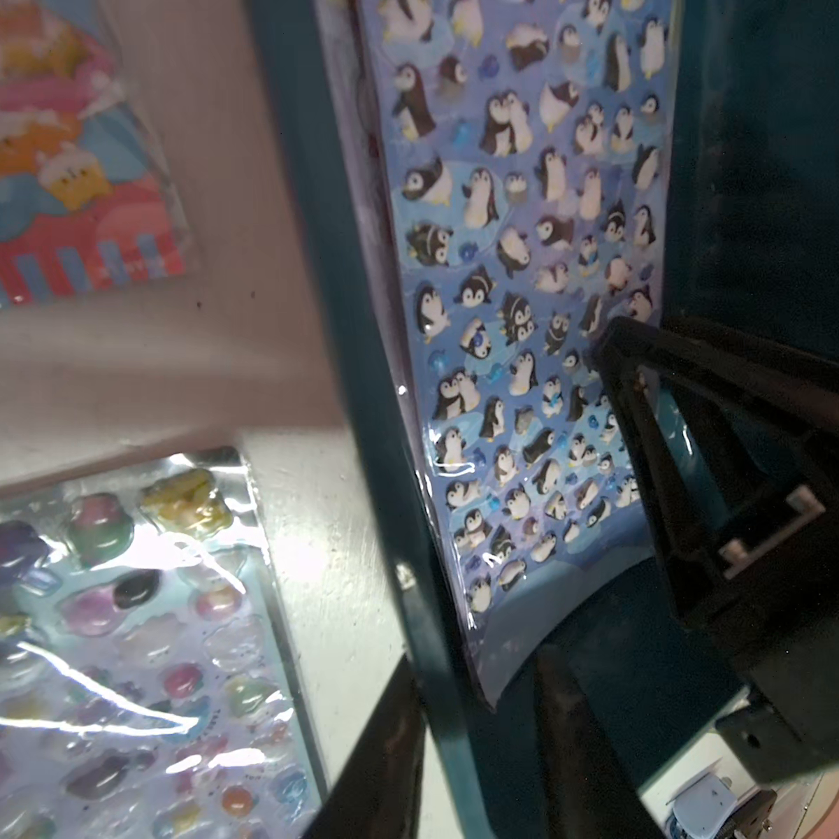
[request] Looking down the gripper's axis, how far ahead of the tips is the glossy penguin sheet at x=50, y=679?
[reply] 0.8 centimetres
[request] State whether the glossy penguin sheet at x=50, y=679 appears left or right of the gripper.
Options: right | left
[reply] left
